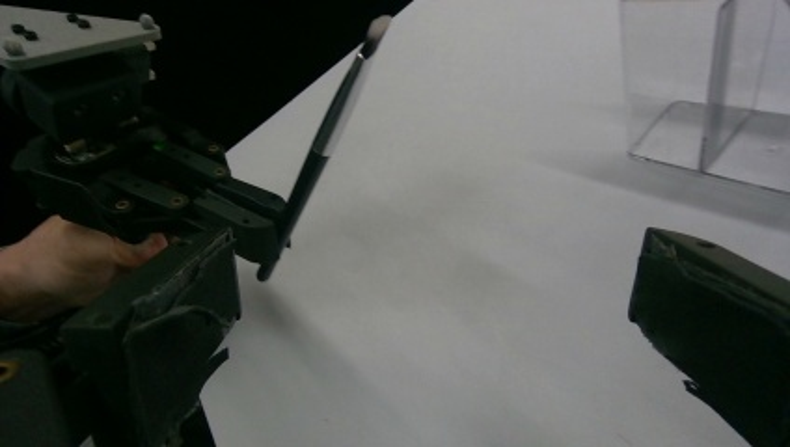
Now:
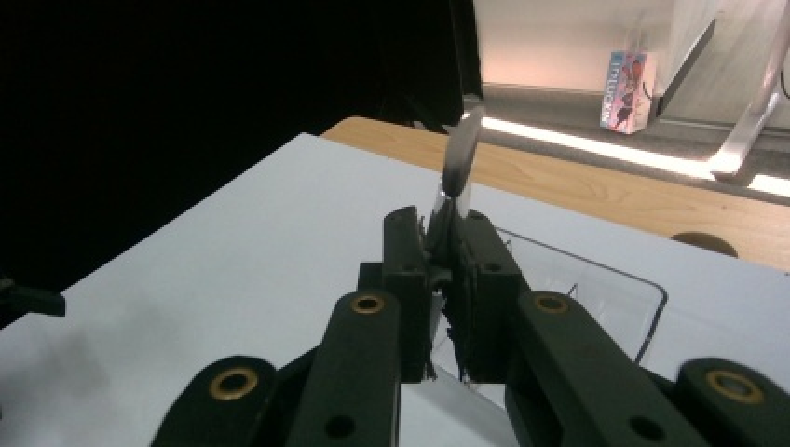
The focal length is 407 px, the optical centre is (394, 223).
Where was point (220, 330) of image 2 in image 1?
[368, 169]
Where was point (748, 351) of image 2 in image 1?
out of view
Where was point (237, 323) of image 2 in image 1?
[385, 161]
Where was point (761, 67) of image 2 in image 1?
out of view
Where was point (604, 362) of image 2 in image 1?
on the gripper
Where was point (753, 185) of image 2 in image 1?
out of view
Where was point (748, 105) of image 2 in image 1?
out of view
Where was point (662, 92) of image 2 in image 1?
out of view
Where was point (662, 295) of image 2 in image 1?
out of view
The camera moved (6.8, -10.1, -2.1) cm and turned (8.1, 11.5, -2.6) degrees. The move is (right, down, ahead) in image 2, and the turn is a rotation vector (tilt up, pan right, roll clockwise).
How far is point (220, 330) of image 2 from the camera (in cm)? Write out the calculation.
Match in image 1: (368, 169)
Lens distortion: small
Corrected for the turn = (368, 169) rotated by (-8.1, -11.5, 2.6) degrees = (286, 223)
Disparity in y = 223 − 330 = -107 px
Pixels from centre = 223 − 223 = 0 px
Depth = (focal length × move down − pixels from centre × move ahead) / disparity = (407 × (-10.1) − 0 × (-2.1)) / (-107) = (-4110.7 − 0) / (-107) = -4110.7 / (-107) = 38.4 cm
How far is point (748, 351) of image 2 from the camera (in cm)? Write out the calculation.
Match in image 1: out of view, so can't triangulate
Estimated depth ≈ 25.2 cm
